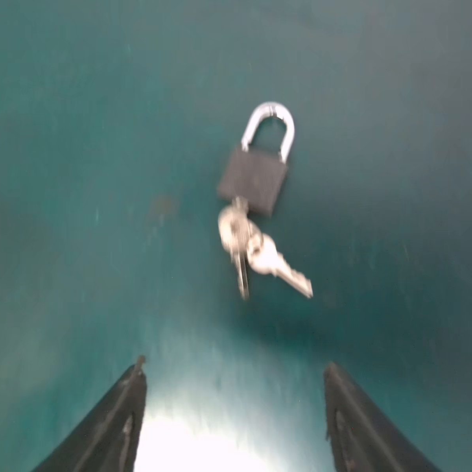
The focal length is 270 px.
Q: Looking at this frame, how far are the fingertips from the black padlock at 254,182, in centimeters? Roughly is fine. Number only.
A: 9
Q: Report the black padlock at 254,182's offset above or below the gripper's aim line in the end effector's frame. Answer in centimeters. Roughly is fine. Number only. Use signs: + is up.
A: 4
